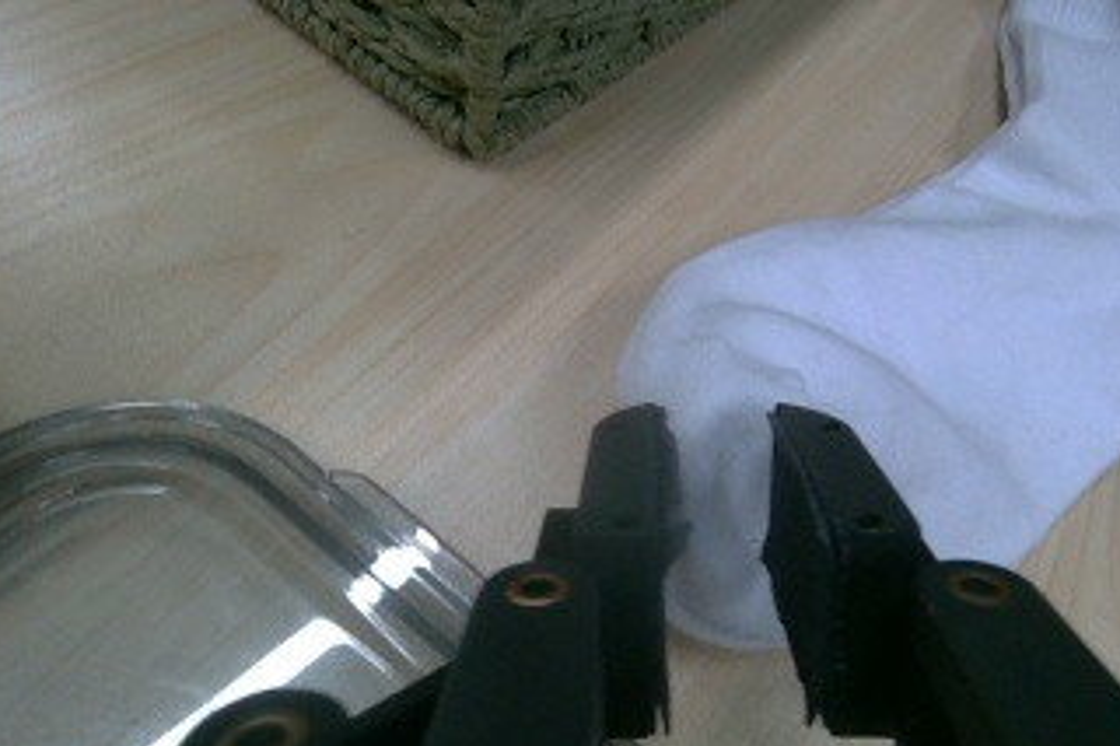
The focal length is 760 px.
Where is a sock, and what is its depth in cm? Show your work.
Location: (1002, 320)
Opposite edges: (859, 218), (1076, 497)
Size in the image = sqrt((1076 - 859)^2 + (497 - 218)^2) = 353 px
True size ≈ 7.3 cm
Distance from the camera = focal length * true size / size in the image = 760 * 7.3 / 353 = 15.7 cm
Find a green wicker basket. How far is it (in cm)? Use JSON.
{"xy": [488, 64], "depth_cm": 13.8}
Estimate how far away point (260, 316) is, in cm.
13.1
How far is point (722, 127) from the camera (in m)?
0.186
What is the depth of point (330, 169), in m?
0.149
